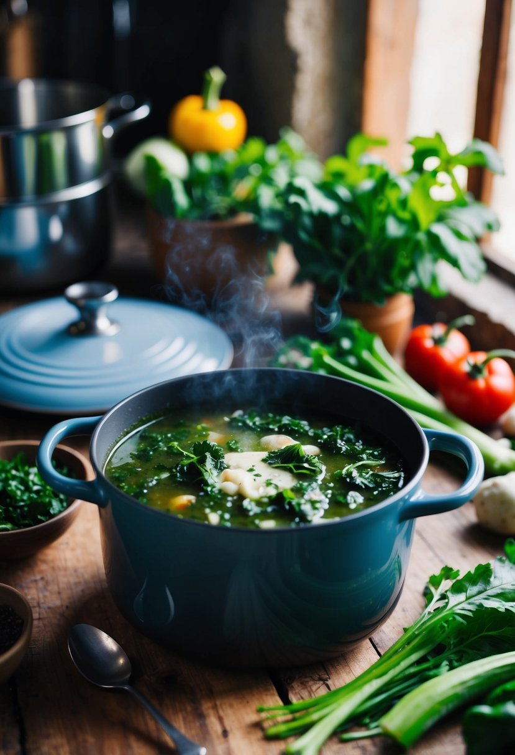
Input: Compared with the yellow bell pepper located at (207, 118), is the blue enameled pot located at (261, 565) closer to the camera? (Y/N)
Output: Y.
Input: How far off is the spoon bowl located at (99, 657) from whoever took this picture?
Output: That's 2.8 feet.
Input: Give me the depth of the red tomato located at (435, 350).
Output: I'd estimate 4.0 feet.
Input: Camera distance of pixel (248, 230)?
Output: Roughly 4.3 feet from the viewpoint.
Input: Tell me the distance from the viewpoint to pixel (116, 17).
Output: I'd estimate 5.5 feet.
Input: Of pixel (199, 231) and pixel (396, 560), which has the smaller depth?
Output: Pixel (396, 560).
